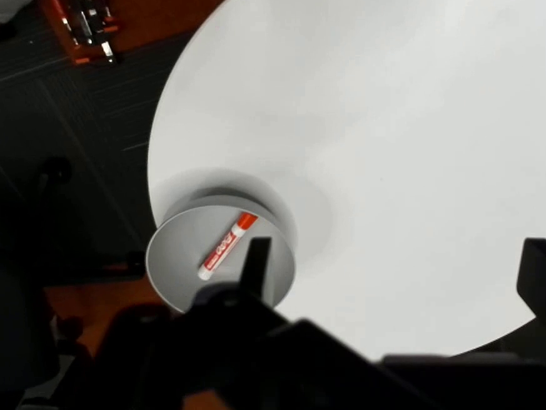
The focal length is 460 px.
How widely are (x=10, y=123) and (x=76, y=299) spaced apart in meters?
0.634

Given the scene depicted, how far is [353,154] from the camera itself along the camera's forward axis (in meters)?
0.543

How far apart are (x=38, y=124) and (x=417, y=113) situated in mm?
1152

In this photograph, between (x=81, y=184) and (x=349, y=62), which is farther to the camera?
(x=81, y=184)

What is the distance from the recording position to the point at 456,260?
2.036 feet

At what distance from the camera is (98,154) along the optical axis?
1371mm

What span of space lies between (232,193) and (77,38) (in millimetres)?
861

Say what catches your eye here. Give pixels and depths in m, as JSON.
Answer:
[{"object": "white table", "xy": [405, 164], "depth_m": 0.551}, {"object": "bowl", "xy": [174, 258], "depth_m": 0.566}]

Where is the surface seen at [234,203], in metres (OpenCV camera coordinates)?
(-0.042, -0.002, 0.522)

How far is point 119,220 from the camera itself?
1.485m

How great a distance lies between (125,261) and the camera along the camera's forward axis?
1573 mm

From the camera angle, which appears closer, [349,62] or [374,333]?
[349,62]

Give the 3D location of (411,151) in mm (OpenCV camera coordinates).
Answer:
(167, -64, 542)

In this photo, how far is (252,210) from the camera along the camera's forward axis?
1.713ft

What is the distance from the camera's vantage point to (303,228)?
596mm

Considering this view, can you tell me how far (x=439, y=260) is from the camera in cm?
62.1

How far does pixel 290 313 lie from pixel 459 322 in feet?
0.845

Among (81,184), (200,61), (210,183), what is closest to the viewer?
(200,61)
